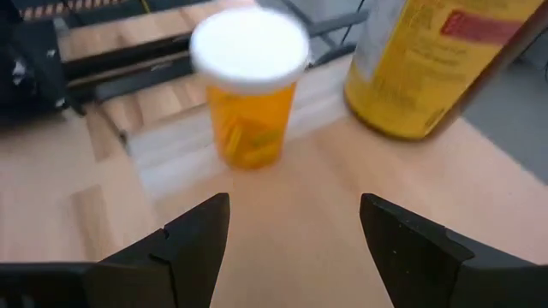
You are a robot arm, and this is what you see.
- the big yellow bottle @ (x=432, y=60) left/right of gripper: right
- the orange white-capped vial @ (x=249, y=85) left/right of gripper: left
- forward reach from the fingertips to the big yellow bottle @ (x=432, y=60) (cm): 3.1
